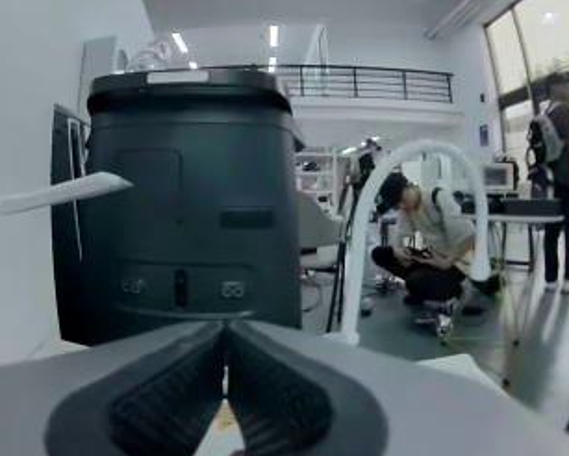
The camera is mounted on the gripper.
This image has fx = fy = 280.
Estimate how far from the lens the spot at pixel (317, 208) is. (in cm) 121.7 centimeters
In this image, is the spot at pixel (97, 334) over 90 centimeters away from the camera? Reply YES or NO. NO
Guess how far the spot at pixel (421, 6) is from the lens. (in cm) 482.6 centimeters
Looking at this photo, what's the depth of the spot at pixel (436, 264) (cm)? 159.9 centimeters
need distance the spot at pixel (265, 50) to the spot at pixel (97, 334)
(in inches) 248.0 inches
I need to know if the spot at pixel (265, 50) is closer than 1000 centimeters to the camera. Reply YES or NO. YES
